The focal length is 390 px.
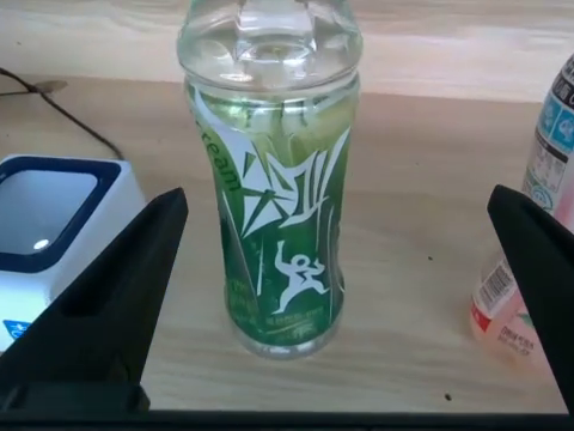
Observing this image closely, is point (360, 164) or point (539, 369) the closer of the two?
point (539, 369)

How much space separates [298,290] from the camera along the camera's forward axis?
18.7 centimetres

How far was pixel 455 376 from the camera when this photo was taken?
0.197 m

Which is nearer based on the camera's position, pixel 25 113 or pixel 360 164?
pixel 360 164

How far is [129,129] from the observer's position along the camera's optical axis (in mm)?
416

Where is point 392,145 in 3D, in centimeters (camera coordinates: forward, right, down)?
(37.3, 10.3, -6.7)

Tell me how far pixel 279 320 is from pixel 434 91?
369 mm

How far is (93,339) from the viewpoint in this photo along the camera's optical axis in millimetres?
73

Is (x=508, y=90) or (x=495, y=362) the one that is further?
(x=508, y=90)

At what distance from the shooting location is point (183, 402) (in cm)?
19.5

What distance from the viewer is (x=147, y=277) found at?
9.4 cm

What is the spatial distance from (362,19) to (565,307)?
41.3 centimetres

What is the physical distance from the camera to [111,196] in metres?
0.221

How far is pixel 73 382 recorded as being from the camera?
66 mm

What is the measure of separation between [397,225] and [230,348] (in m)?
0.148

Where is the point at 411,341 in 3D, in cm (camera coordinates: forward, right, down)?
(21.3, 7.0, 7.0)

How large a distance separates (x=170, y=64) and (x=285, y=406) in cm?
44.9

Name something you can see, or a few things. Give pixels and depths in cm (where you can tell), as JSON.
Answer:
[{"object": "green label", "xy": [284, 216]}, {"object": "white barcode scanner", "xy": [22, 240], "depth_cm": 19.8}]
